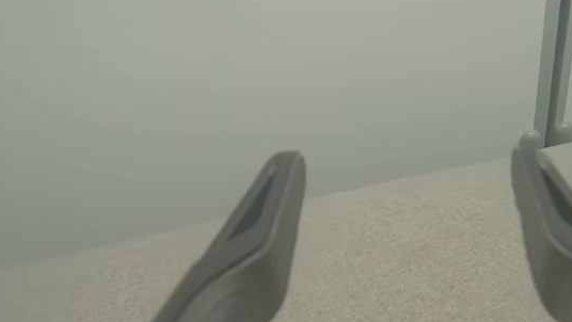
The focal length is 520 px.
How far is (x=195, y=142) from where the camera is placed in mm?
674

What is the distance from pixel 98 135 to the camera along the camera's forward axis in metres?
0.647

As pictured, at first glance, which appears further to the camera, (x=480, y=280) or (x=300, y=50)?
(x=300, y=50)

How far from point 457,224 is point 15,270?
0.924 ft

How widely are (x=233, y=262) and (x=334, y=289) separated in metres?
0.234

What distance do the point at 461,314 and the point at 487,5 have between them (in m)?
0.545

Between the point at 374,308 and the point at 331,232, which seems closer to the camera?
the point at 374,308

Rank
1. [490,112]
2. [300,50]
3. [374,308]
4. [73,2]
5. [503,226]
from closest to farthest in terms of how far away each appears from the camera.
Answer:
[374,308] < [503,226] < [73,2] < [300,50] < [490,112]

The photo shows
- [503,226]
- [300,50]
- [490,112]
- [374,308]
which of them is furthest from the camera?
[490,112]

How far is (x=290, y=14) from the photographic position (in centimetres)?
63.4

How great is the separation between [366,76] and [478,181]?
32.0cm

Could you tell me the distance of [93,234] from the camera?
0.691m

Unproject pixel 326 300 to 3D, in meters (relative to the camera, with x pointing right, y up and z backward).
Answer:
(0.022, -0.075, -0.291)

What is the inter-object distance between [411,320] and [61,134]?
49.2 cm

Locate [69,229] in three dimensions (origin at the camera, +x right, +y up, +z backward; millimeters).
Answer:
(-243, -78, -685)

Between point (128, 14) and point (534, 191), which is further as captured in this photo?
point (128, 14)

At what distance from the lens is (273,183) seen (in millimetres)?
90

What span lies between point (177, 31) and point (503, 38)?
435mm

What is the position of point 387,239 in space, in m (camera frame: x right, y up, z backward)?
(0.065, -0.051, -0.338)

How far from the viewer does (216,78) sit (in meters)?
0.647

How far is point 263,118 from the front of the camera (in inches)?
26.70

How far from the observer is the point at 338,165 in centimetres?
72.7

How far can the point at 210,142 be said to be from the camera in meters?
0.678
